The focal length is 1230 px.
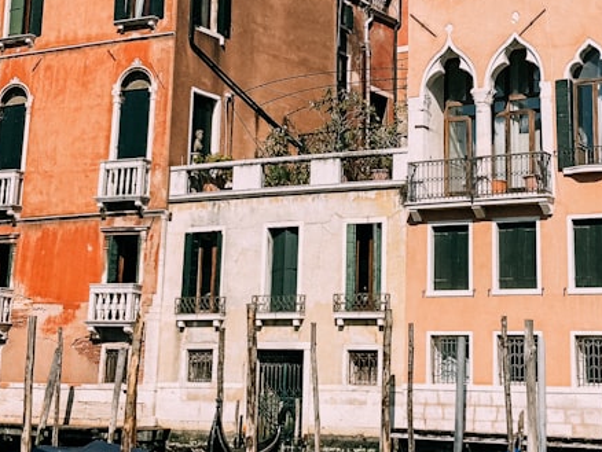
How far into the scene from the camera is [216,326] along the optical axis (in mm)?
21601

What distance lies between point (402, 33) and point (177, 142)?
15.4 ft

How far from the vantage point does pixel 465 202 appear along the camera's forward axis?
1952cm

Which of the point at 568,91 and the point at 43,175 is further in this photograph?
the point at 43,175

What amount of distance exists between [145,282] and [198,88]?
373 centimetres

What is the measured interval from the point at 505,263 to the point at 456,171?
5.82 ft

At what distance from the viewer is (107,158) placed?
22903 mm

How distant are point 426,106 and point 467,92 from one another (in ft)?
2.66

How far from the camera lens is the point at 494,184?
20033 millimetres

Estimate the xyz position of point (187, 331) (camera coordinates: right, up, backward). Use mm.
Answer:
(-1968, -1823, -21868)

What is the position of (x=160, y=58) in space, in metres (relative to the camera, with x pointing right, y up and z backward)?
(-2.58, 3.07, -22.47)

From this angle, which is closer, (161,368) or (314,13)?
(161,368)

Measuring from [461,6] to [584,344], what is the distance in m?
5.98

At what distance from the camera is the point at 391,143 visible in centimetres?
2209

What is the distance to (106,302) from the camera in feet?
72.4

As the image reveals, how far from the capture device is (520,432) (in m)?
18.1

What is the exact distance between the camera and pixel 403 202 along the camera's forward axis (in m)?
20.4

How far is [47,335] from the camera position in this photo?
22.9 m

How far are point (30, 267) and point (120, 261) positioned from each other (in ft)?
6.19

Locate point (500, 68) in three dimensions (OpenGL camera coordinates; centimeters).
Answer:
(330, 261, -2012)

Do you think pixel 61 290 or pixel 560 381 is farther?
pixel 61 290
